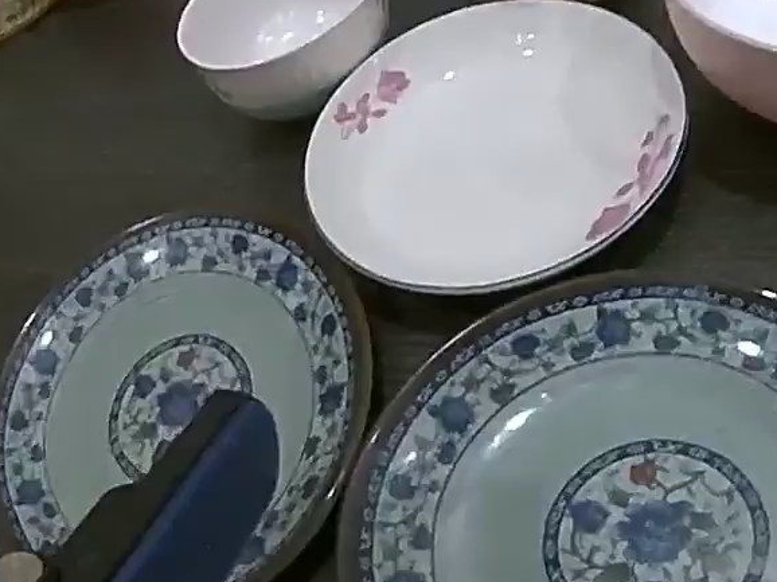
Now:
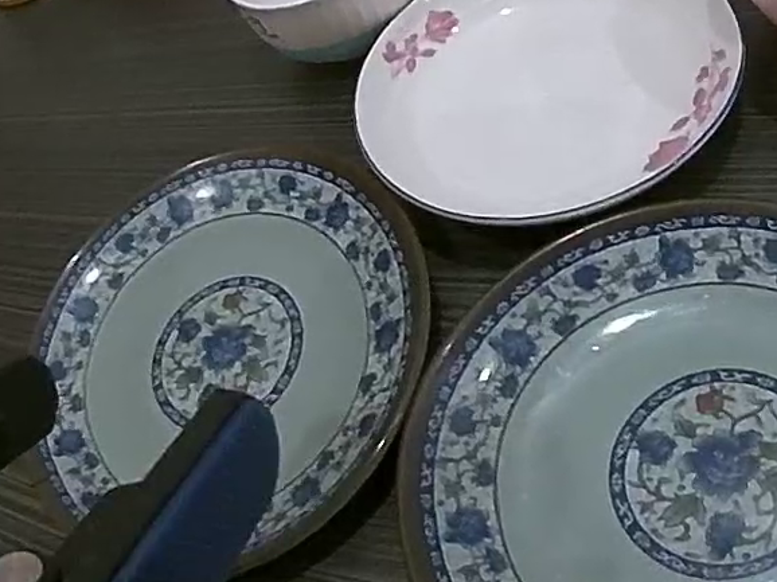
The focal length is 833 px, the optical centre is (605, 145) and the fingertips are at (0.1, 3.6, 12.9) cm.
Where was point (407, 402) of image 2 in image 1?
[349, 466]
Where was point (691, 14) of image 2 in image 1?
[638, 78]
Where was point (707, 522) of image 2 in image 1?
out of view
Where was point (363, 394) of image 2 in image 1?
[308, 456]
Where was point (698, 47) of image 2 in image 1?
[643, 112]
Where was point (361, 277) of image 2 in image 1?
[308, 340]
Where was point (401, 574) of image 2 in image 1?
out of view
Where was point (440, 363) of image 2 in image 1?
[381, 429]
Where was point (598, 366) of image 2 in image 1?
[534, 435]
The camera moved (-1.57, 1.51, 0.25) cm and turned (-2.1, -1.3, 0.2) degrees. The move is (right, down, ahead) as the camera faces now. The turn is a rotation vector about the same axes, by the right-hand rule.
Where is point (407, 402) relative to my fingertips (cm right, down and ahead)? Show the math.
In image 1: (349, 466)
Lens distortion: too large to triangulate
Estimated depth ≈ 26.5 cm
Right of the camera ≈ -6.7 cm
Down from the camera ≈ 8.7 cm
Offset = (right, down, depth) - fingertips = (-6.7, 8.7, 26.5) - (0.1, 3.6, 12.9) = (-6.8, 5.1, 13.6) cm
Between the fingers? no
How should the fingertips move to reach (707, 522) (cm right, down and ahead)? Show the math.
In image 1: out of view, so can't triangulate
Estimated depth ≈ 24.3 cm
Right of the camera ≈ 3.2 cm
Down from the camera ≈ 11.9 cm
Offset = (right, down, depth) - fingertips = (3.2, 11.9, 24.3) - (0.1, 3.6, 12.9) = (3.1, 8.3, 11.4) cm
Between the fingers? no
